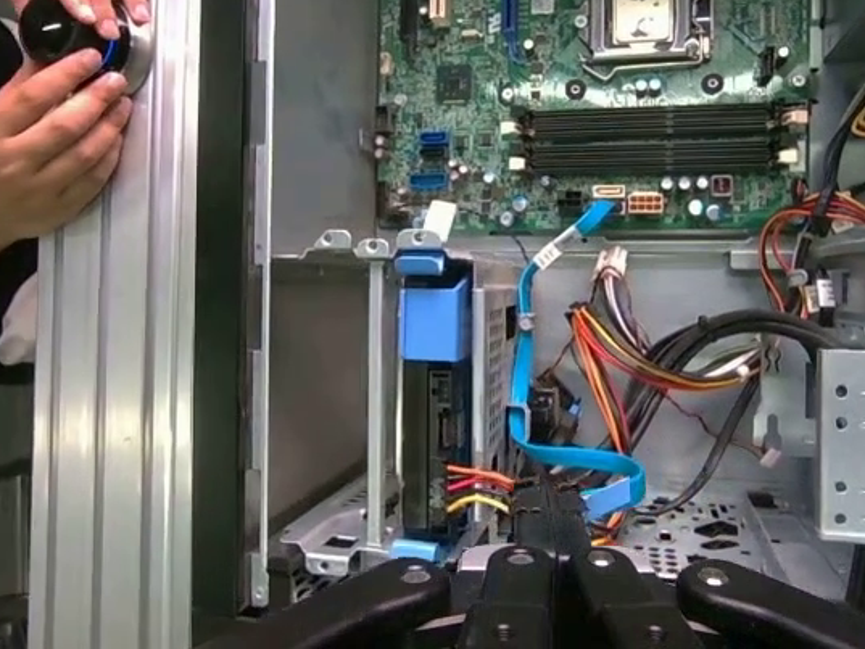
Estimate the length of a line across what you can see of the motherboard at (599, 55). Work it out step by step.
Physical size ≈ 24.4 cm
Opposite edges: (380, 55), (809, 55)
Size in the image = 809 - 380 = 429 px
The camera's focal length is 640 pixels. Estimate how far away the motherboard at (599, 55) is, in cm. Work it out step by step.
Distance = focal length × physical size / size in the image = 640 × 24.4 / 429 = 36.4 cm
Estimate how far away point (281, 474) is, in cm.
27.6
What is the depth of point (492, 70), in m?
0.377
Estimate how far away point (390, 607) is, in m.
0.102
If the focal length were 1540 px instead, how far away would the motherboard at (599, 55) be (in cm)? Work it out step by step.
Distance = focal length × physical size / size in the image = 1540 × 24.4 / 429 = 87.6 cm
